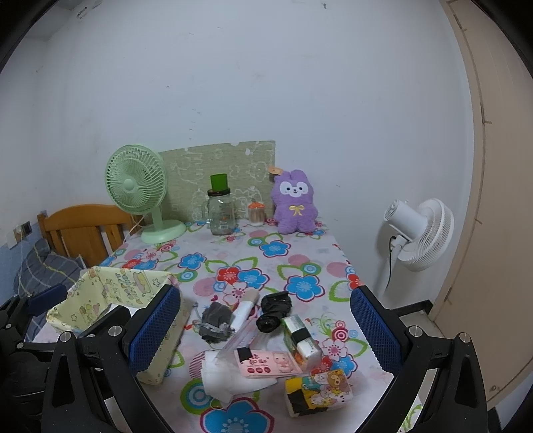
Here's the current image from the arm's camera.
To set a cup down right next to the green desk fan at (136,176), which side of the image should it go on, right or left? Left
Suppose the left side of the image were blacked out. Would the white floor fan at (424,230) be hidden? No
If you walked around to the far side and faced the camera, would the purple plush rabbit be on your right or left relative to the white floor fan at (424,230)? Right
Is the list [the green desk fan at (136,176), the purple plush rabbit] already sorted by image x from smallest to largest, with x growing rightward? Yes
